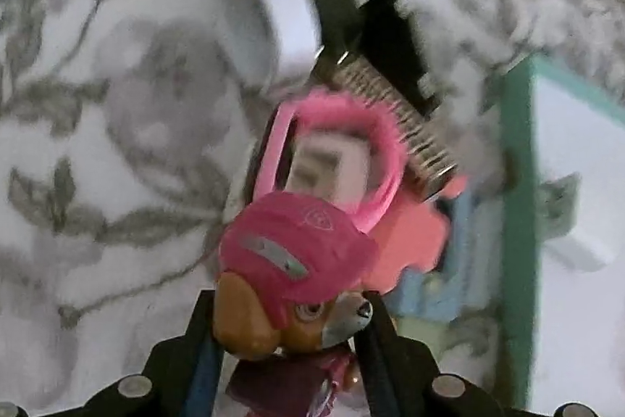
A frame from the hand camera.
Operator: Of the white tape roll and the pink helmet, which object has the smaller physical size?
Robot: The pink helmet.
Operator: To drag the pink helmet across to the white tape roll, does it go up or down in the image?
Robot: Up.
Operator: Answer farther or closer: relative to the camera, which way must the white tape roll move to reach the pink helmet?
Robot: Closer.
